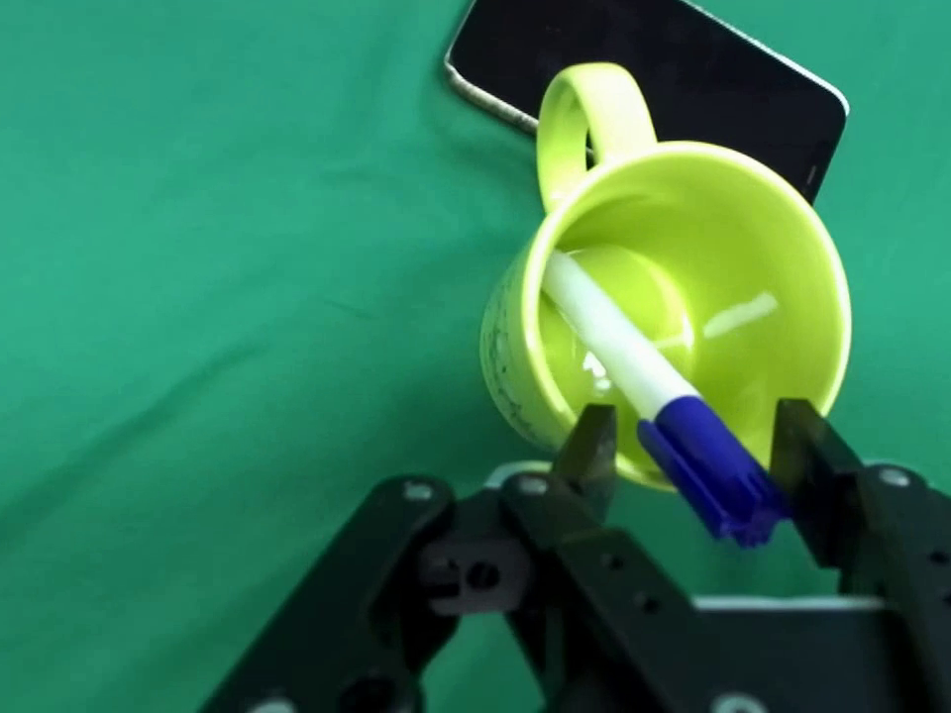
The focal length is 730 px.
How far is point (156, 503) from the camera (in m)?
0.232
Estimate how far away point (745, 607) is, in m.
0.097
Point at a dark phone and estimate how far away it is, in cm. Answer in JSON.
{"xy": [720, 90], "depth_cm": 27.7}
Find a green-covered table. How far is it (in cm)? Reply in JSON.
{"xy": [176, 249], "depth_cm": 23.7}
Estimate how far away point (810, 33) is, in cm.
29.4
